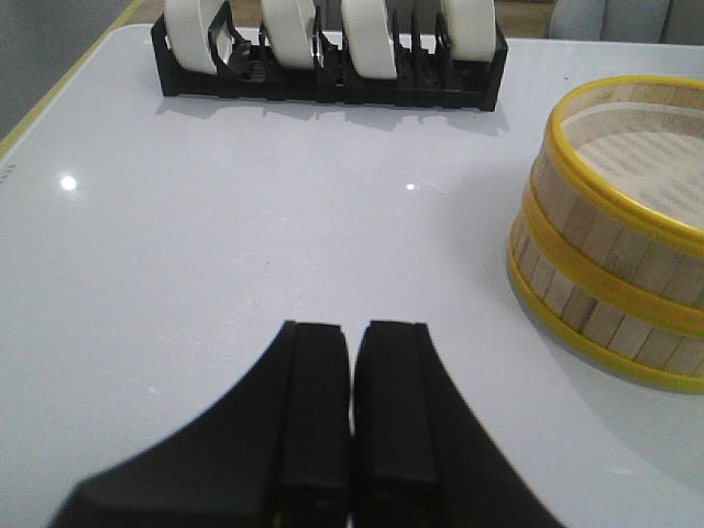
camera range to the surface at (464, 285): 0.440 metres
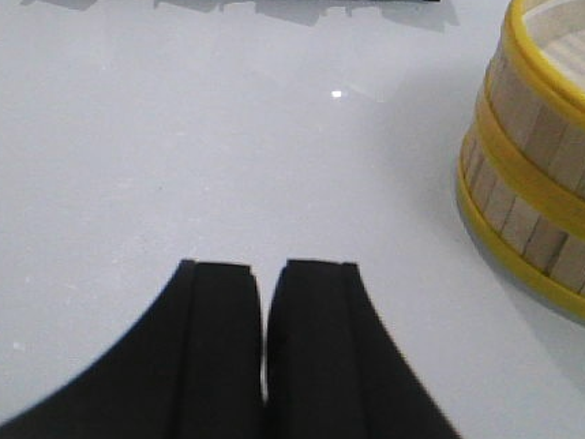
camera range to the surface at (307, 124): 0.504 metres
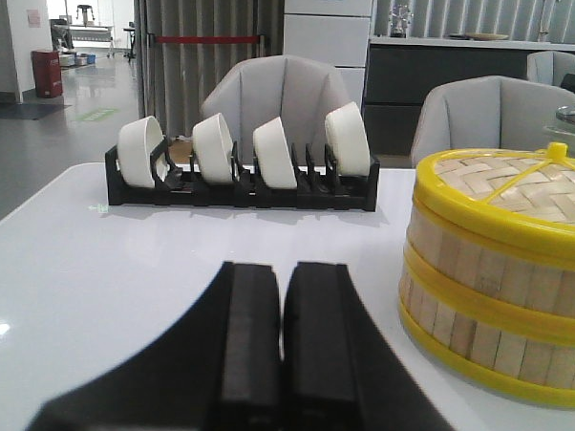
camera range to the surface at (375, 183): 0.705 metres
